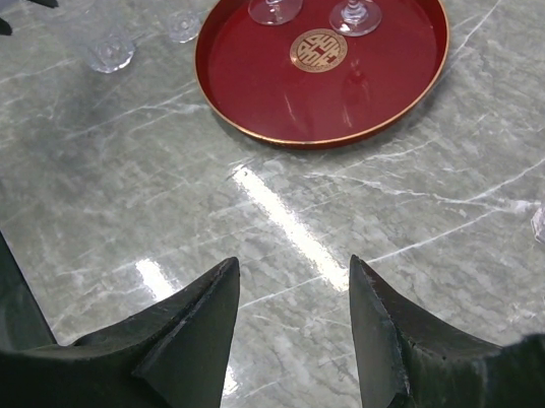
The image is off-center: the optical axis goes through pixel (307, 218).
### Suppose the fingertips of the gripper sit at the origin. Along the camera axes, x right, y down, z forward, where is the gold emblem, in centimetres?
(1.9, -22.6, 34.2)

